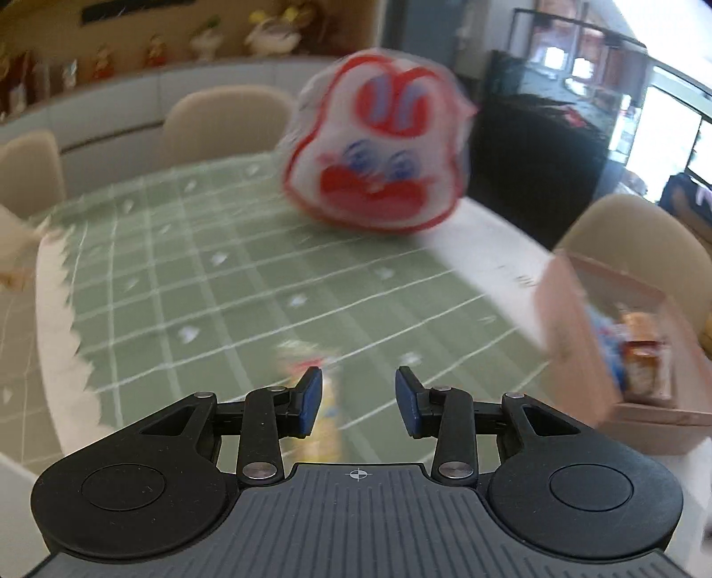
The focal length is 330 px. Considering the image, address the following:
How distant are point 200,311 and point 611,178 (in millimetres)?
2159

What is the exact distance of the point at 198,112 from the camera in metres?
0.695

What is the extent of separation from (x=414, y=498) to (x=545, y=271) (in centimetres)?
33.9

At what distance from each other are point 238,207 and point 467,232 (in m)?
0.309

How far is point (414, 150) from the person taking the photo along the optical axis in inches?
12.95

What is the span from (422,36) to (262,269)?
9.621 ft

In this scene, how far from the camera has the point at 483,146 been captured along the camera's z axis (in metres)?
2.027

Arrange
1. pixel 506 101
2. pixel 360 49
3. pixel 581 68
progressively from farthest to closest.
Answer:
1. pixel 581 68
2. pixel 506 101
3. pixel 360 49

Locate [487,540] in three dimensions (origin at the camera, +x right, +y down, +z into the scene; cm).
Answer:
(2.1, 3.9, 3.9)

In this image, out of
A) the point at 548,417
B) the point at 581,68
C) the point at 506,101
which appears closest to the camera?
the point at 548,417

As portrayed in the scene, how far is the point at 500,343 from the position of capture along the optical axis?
0.283 metres

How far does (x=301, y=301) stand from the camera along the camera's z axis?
29.4cm

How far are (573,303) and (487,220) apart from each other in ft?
0.780

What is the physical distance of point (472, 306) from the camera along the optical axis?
317 millimetres

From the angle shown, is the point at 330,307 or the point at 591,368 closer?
the point at 591,368

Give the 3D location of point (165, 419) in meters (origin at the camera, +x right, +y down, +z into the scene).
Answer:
(-0.051, 0.033, 0.074)

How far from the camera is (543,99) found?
1.643m

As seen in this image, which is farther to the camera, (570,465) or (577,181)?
(577,181)

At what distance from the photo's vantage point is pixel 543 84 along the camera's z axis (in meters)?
1.631

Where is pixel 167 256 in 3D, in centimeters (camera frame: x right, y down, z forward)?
(-20.4, -4.0, 31.7)

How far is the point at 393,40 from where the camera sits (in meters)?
2.387

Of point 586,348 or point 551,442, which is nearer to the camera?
point 551,442

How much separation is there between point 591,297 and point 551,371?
0.124m
